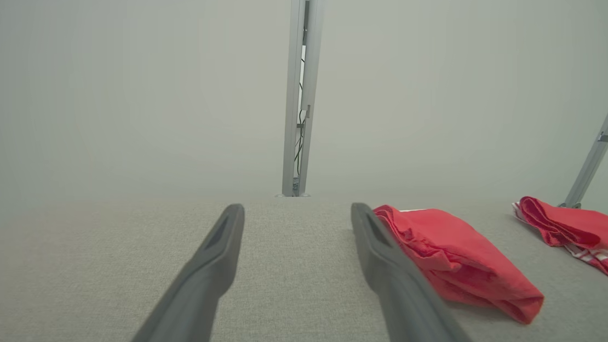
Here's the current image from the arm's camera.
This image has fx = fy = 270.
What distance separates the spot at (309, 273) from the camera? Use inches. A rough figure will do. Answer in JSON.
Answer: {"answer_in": 12}
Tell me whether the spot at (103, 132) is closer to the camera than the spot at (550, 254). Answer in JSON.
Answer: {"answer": false}
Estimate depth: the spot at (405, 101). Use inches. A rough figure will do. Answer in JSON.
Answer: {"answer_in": 30}
